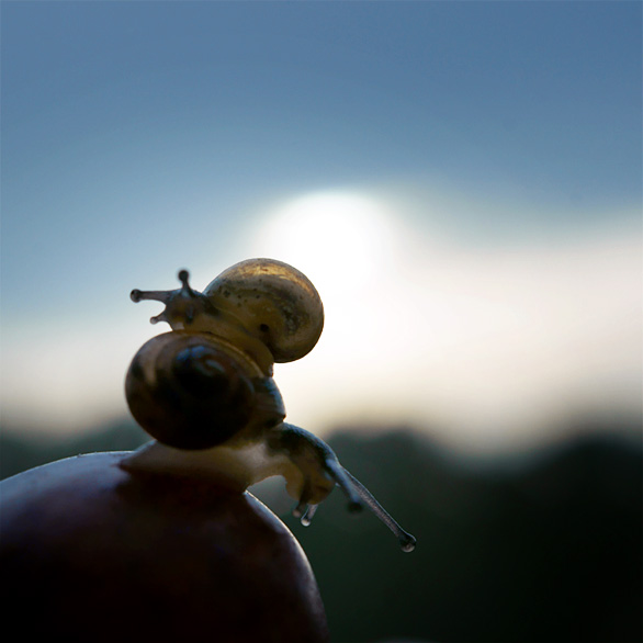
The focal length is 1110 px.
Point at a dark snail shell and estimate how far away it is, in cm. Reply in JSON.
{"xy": [198, 391], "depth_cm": 9.7}
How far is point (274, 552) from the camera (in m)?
0.10
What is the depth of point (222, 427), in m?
0.10
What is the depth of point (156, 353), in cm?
9.8
